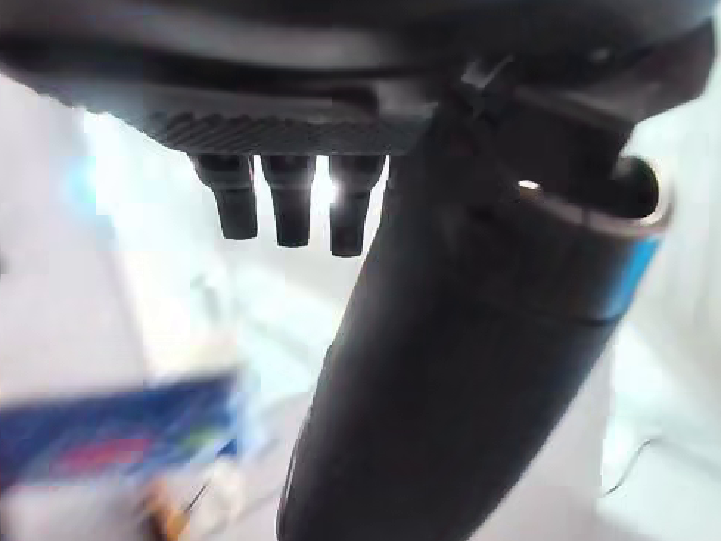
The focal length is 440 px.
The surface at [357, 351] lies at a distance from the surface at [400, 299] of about 12 mm.
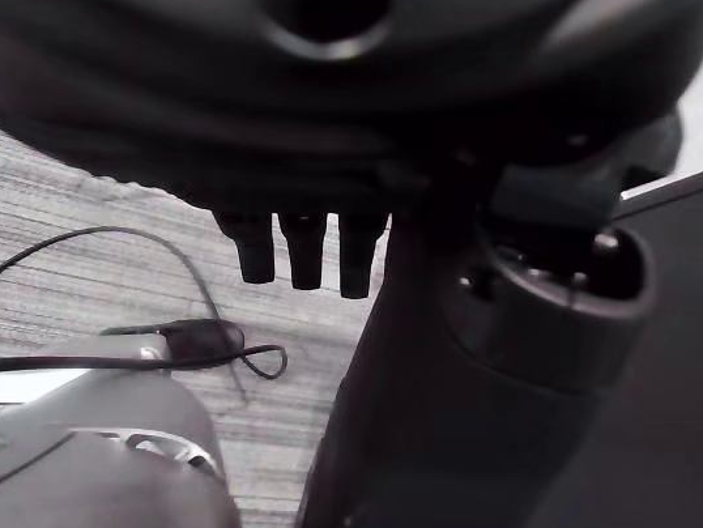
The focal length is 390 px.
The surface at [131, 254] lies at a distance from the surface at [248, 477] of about 386 mm.
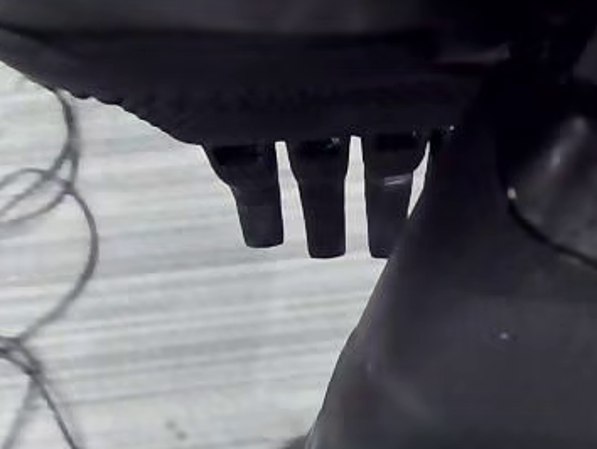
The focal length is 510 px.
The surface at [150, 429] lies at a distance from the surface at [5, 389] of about 180 mm.
